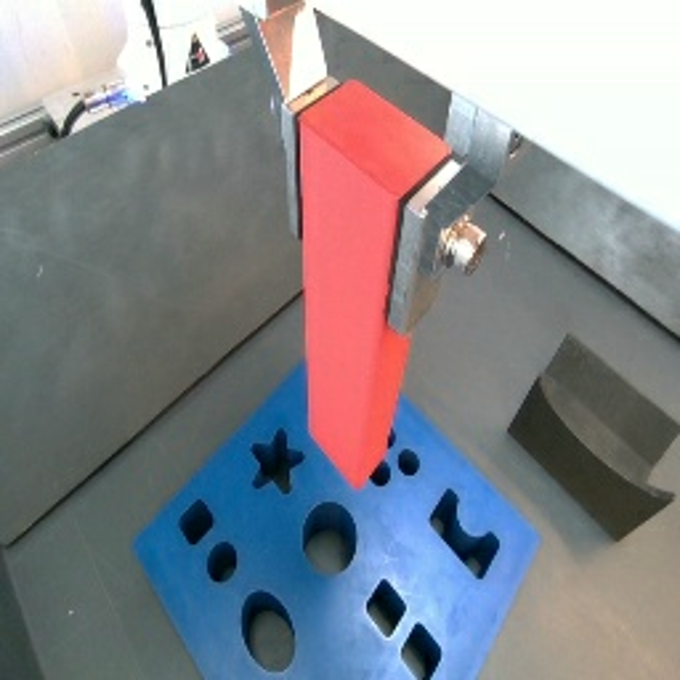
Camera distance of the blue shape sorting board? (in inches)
Approximately 12.3 inches

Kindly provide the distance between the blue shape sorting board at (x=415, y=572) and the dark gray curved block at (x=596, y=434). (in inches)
Approximately 9.6 inches

